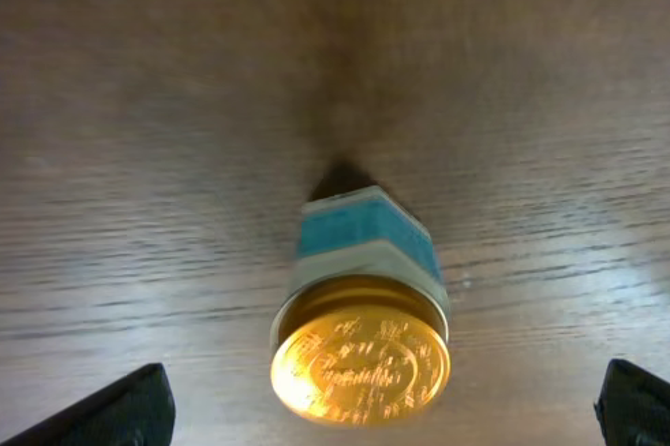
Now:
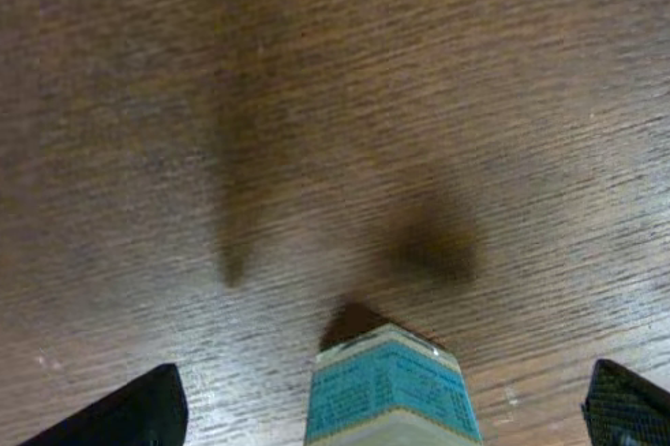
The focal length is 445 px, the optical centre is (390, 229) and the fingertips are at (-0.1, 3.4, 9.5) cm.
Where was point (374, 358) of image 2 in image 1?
[362, 206]
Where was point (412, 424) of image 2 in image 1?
[394, 252]
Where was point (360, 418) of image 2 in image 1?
[348, 243]
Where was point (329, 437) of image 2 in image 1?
[319, 254]
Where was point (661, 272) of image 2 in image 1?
[614, 185]
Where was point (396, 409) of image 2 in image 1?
[381, 239]
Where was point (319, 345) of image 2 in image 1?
[309, 197]
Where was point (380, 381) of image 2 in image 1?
[366, 221]
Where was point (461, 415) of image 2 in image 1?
[430, 264]
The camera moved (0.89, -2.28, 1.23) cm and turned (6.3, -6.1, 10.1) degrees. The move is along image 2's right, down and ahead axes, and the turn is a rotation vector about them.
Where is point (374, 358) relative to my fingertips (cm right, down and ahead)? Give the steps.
Match in image 1: (362, 206)
Lens distortion: small
Without the rotation = (362, 206) rotated by (-6.3, 6.1, -10.1) degrees = (410, 256)
Shift in y = 256 - 358 = -102 px
Pixels from centre = 256 - 229 = 27 px
Depth = (focal length * move down - pixels from centre * move ahead) / shift = (445 * (-2.28) - 27 * 1.23) / (-102) = (-1014.6 - 33.21) / (-102) = -1047.81 / (-102) = 10.3 cm
Right of the camera = (x - centre x) * depth / focal length = (374 - 390) * 10.3 / 445 = -0.4 cm
Down from the camera = (y - centre y) * depth / focal length = (358 - 229) * 10.3 / 445 = 3.0 cm
Offset = (right, down, depth) - fingertips = (-0.4, 3.0, 10.3) - (-0.1, 3.4, 9.5) = (-0.3, -0.4, 0.8) cm
Would the fingertips close on that exact spot? maybe
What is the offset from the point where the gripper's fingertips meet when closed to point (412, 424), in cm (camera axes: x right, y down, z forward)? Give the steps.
Match in image 1: (394, 252)
Lens distortion: small
Without the rotation = (394, 252) rotated by (-6.3, 6.1, -10.1) degrees = (450, 296)
Shift in y = 296 - 424 = -128 px
Pixels from centre = 296 - 229 = 67 px
Depth = (focal length * move down - pixels from centre * move ahead) / shift = (445 * (-2.28) - 67 * 1.23) / (-128) = (-1014.6 - 82.41) / (-128) = -1097.01 / (-128) = 8.6 cm
Right of the camera = (x - centre x) * depth / focal length = (412 - 390) * 8.6 / 445 = 0.4 cm
Down from the camera = (y - centre y) * depth / focal length = (424 - 229) * 8.6 / 445 = 3.8 cm
Offset = (right, down, depth) - fingertips = (0.4, 3.8, 8.6) - (-0.1, 3.4, 9.5) = (0.5, 0.4, -0.9) cm
Would the fingertips close on that exact spot? yes
